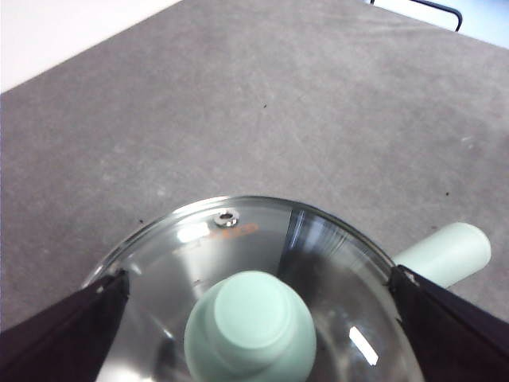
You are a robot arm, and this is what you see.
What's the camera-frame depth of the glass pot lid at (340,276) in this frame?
17.7 cm

